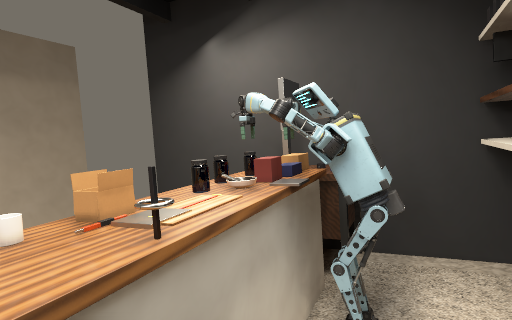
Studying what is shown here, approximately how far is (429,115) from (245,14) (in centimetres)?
219.8

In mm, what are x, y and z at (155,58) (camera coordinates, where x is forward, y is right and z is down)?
(4295, -1301, -1314)

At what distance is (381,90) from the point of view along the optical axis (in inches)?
125.05

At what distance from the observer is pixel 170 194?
1.845 meters

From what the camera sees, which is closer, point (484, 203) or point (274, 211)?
point (274, 211)

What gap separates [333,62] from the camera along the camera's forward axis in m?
3.343

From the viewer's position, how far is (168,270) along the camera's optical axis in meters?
1.006

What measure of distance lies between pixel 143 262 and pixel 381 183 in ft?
4.298

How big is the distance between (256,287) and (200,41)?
127.26 inches

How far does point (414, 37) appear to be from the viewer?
3.018 m

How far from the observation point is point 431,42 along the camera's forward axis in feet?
9.726

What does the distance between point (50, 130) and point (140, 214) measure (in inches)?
195.87

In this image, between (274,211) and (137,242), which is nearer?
(137,242)

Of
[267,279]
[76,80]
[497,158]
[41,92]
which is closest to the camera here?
[267,279]

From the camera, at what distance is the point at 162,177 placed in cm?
442.4

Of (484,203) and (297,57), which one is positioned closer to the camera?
(484,203)

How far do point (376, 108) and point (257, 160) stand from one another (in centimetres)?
169.6

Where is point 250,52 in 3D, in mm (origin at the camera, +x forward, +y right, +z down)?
(3720, -62, -1205)

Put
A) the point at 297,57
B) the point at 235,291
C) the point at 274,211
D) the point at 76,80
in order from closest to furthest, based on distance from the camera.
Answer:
the point at 235,291, the point at 274,211, the point at 297,57, the point at 76,80

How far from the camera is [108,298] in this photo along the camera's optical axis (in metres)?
0.808

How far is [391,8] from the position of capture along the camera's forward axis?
10.093 feet

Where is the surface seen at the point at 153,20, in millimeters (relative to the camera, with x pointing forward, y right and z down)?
(4253, -1314, -1788)

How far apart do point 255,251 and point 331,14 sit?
2.682m
